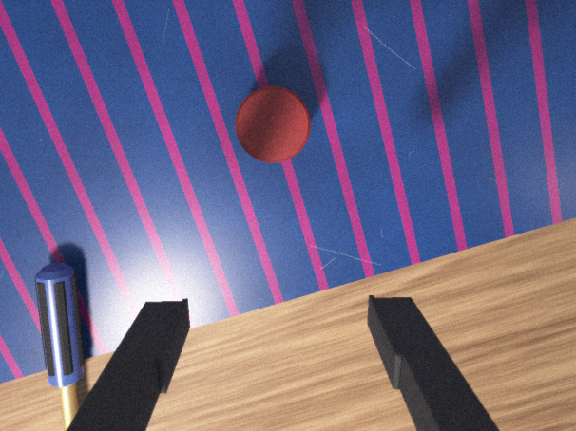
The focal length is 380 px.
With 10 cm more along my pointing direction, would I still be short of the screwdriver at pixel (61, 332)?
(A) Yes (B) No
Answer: B
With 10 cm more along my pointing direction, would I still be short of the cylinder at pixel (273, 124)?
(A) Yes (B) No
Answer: B
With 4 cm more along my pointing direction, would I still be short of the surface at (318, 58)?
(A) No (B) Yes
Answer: B
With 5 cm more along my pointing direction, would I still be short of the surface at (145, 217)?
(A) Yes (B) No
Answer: A
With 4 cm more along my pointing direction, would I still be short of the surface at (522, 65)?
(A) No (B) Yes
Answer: B
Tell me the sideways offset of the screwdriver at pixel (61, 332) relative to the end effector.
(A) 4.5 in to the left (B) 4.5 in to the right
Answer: A
